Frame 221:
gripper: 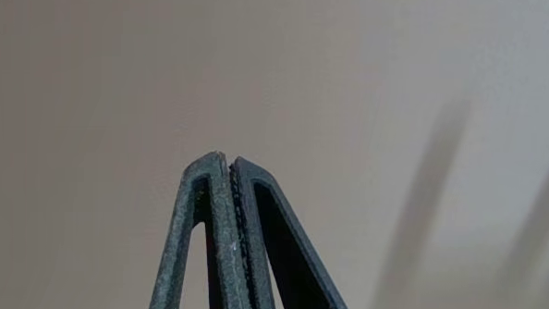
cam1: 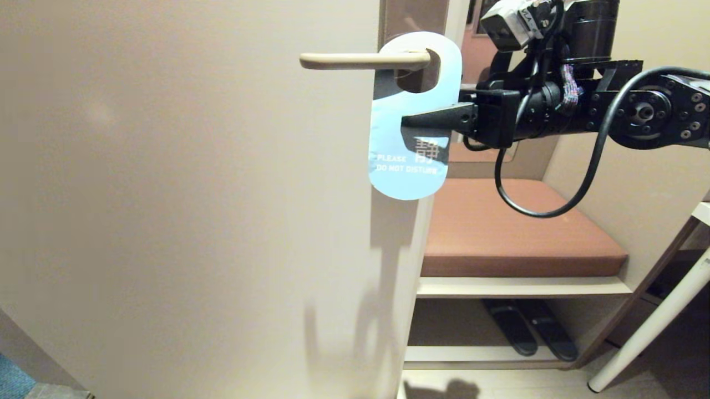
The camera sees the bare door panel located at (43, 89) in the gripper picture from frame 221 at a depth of 425 mm.
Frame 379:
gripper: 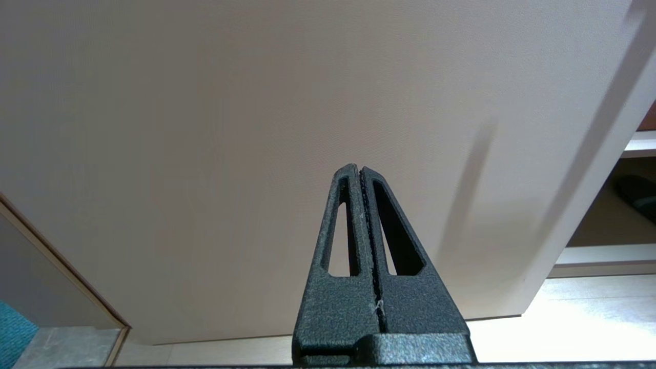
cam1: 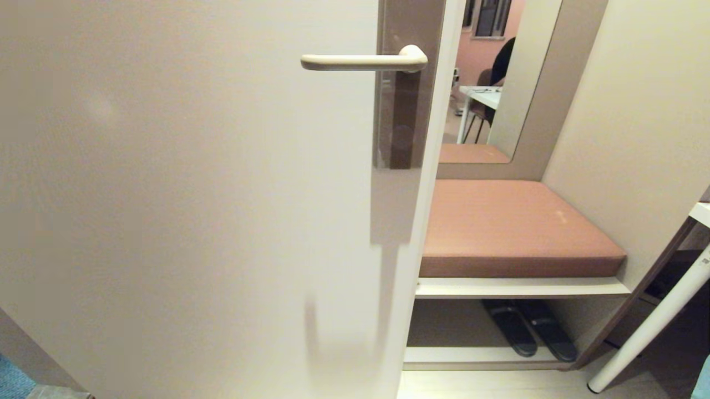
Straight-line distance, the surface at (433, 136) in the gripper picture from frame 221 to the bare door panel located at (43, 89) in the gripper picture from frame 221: 309 mm.
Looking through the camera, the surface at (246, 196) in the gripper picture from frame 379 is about 520 mm away.
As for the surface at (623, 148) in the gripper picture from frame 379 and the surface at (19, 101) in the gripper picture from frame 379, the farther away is the surface at (623, 148) in the gripper picture from frame 379.
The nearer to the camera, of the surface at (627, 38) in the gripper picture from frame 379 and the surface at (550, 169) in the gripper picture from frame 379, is the surface at (627, 38) in the gripper picture from frame 379.
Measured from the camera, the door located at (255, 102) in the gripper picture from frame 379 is 422 mm away.
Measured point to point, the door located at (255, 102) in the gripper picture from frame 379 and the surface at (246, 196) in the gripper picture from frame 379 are 159 mm apart.
